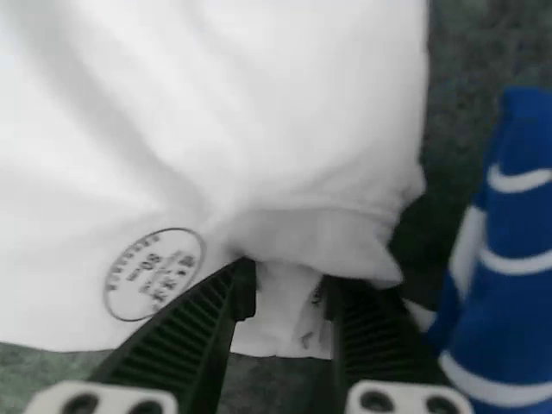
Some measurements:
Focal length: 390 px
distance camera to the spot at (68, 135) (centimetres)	10
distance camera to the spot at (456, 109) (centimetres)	10
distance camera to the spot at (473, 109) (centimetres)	10
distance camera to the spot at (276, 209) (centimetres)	11
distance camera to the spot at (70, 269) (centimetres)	11
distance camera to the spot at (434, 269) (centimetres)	12
